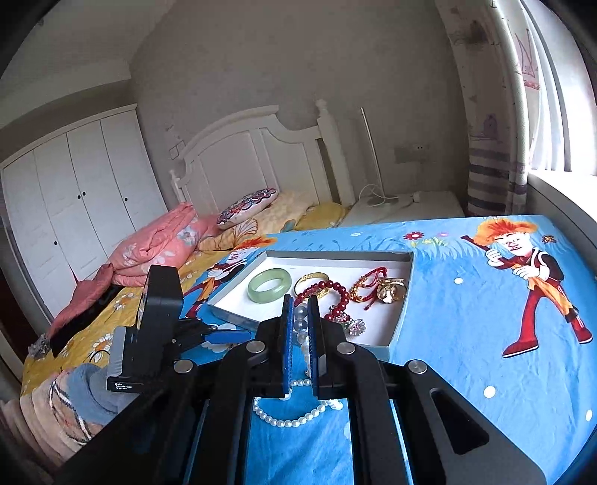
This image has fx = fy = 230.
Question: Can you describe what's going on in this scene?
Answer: A black two-fingered gripper is holding a string of pale beads above a blue cartoon-print cloth in a bedroom. Just beyond it is a shallow white box with bracelets and other jewellery in it. A bed with a white headboard, pillows and folded bedding is in the background, along with a white wardrobe and a curtained window.

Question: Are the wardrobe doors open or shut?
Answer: They are shut.

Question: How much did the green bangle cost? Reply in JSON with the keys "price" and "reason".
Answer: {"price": null, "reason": "The photo shows no price for the green bangle, so I can't tell what it cost."}

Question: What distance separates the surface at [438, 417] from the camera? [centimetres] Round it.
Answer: 4 cm.

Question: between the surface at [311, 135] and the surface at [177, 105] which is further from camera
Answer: The surface at [177, 105].

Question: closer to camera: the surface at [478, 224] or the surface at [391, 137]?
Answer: The surface at [478, 224].

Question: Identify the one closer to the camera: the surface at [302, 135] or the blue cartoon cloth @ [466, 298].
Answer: The blue cartoon cloth @ [466, 298].

